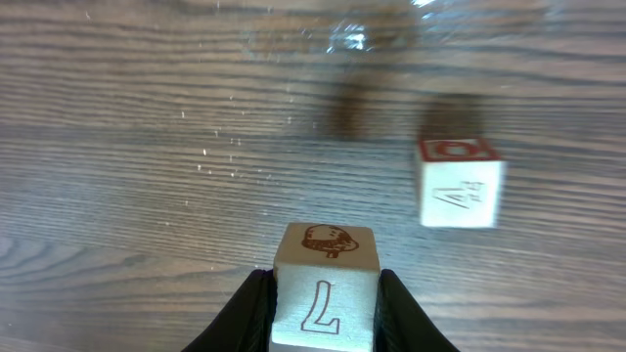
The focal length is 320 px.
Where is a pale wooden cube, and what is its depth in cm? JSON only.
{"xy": [462, 166], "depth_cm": 12.2}
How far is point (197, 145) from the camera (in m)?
0.176
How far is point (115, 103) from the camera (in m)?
0.174
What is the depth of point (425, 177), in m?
0.127
